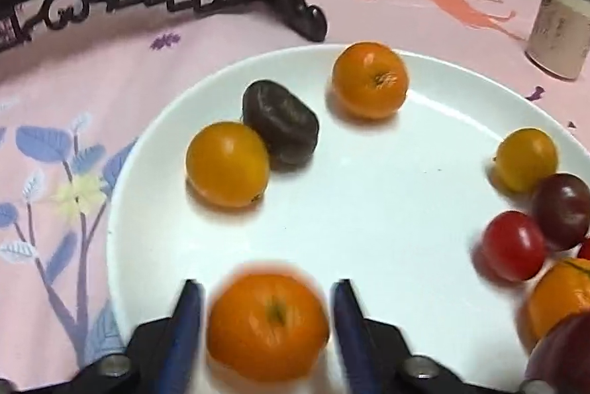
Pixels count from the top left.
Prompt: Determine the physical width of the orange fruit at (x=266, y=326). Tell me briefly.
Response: I'd put it at 1.5 in.

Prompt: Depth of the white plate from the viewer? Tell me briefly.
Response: It's roughly 7.7 in from the lens.

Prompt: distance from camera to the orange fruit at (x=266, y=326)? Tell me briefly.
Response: The camera is 4.7 in from the orange fruit at (x=266, y=326).

